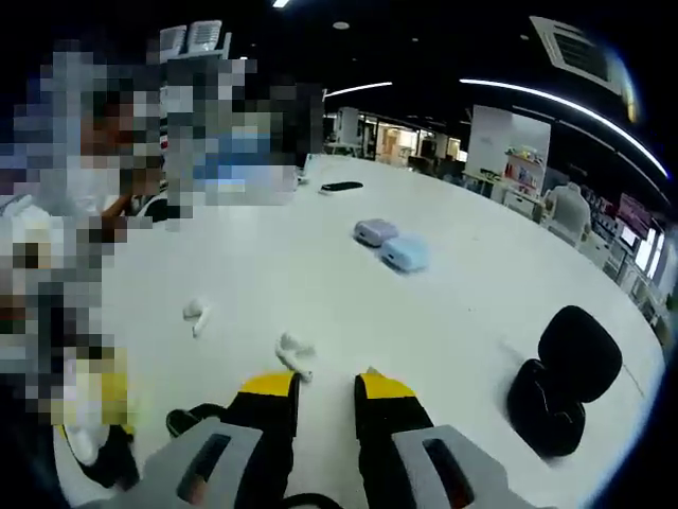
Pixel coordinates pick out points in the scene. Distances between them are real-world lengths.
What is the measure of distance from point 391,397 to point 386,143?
5894 mm

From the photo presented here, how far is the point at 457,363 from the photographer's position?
0.431 ft

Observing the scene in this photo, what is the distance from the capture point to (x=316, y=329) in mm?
157

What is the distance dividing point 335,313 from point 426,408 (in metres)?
0.098

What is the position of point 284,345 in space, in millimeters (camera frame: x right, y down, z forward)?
(-31, 50, 139)

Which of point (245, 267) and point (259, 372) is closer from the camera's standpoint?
point (259, 372)

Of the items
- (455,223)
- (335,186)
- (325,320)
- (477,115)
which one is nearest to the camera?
(325,320)

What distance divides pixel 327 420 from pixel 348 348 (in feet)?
0.175

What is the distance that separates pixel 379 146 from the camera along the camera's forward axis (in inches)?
194.20

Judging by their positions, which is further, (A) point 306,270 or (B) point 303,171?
(B) point 303,171

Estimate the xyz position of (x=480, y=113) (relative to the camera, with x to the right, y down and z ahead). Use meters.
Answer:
(3.027, -3.127, 2.948)

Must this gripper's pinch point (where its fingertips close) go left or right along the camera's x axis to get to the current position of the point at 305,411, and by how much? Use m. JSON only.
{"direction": "left", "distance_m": 0.025}

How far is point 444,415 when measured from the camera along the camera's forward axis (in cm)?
9.9

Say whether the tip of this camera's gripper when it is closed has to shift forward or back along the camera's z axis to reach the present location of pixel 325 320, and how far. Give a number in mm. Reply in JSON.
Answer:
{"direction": "forward", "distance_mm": 37}

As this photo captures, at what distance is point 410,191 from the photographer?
58.0 cm

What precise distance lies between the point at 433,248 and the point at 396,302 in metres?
0.138

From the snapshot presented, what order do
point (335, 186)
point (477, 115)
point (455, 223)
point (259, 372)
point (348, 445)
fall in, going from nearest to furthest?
1. point (348, 445)
2. point (259, 372)
3. point (455, 223)
4. point (335, 186)
5. point (477, 115)

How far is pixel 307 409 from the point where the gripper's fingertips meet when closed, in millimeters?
40

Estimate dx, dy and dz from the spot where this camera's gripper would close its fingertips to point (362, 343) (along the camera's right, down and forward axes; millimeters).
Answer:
(11, -4, 21)

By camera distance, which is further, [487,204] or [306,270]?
[487,204]

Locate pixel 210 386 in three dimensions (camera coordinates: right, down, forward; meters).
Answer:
(-0.073, 0.071, 0.108)

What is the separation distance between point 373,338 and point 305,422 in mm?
76

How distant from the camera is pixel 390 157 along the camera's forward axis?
496.3 centimetres

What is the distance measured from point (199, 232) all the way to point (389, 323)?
27.9 cm

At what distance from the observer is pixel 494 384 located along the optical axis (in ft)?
0.365

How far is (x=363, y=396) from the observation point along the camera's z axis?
8.6cm

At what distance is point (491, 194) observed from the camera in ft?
9.579
